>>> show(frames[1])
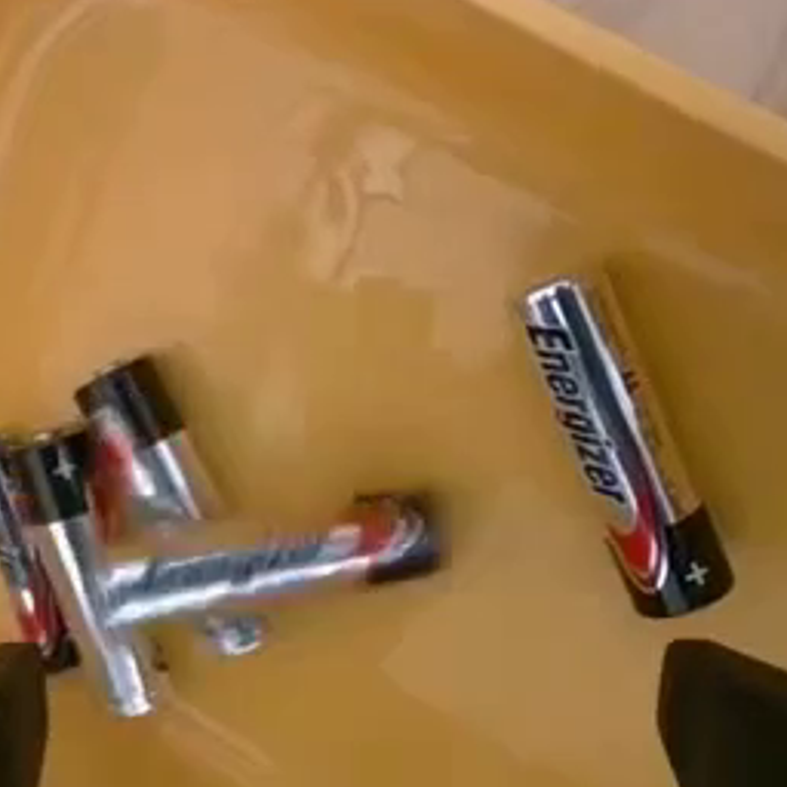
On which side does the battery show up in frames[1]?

Right

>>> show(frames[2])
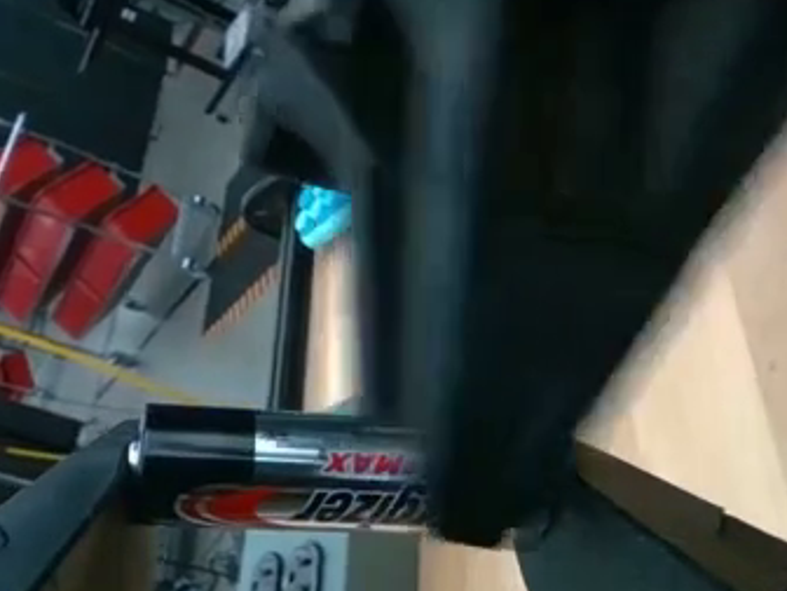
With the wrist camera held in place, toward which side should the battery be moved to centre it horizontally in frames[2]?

Right

